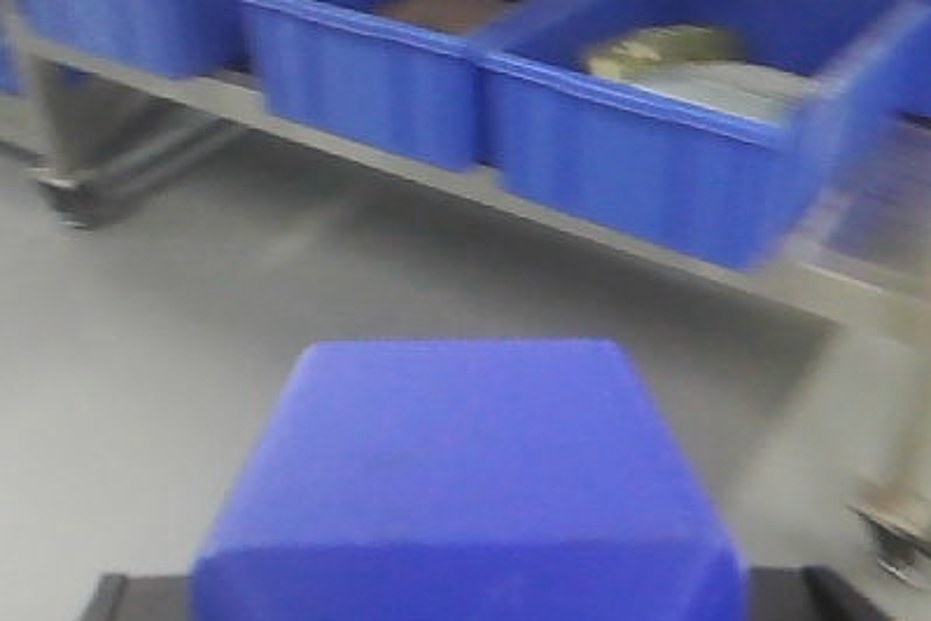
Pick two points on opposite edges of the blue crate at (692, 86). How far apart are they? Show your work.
True size ≈ 44.1 cm
Endpoints: (529, 30), (871, 148)
Size in pixels = √((871 - 529)² + (148 - 30)²) = 362 px
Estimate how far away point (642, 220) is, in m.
1.27
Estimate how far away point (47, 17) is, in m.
1.71
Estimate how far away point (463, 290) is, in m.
1.90
